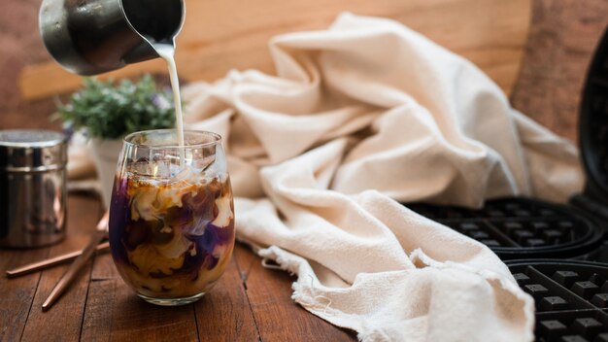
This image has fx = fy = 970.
(1) How long is the glass cup, as best you can tell in cm? Format: JSON
Solution: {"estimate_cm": 11.8}
(2) Would you mind estimating how wide the glass cup is in cm? Format: JSON
Solution: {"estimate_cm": 8.3}
(3) How long is the glass rim from one end to the other in cm? Format: JSON
Solution: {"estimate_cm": 6.9}
(4) I'm trying to tell which is farther from the camera, the white ceramic pot or the glass cup. Format: JSON
Solution: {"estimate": "white ceramic pot"}
